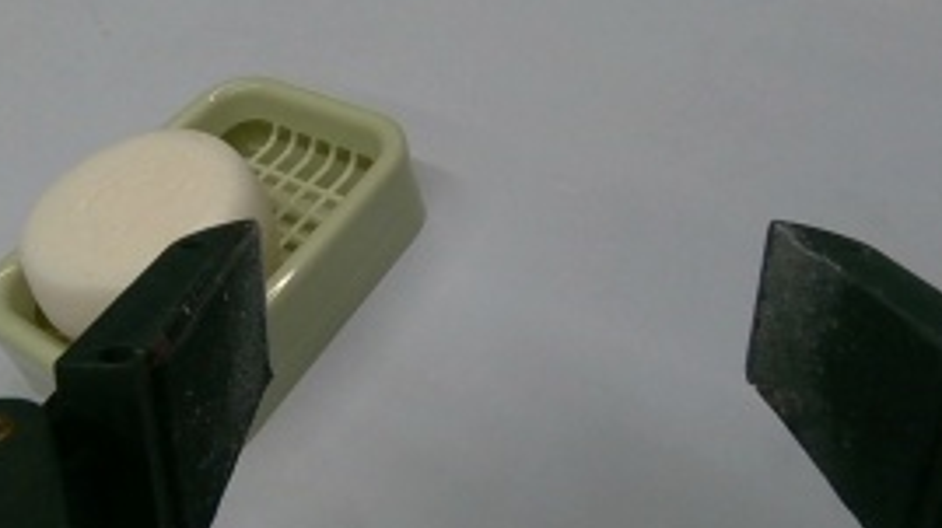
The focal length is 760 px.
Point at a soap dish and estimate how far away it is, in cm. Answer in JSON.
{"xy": [320, 148], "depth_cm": 26.3}
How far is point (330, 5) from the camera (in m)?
0.35
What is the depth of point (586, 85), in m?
0.30
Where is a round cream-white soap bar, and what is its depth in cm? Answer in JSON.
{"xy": [166, 183], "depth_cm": 20.6}
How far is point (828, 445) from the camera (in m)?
0.09
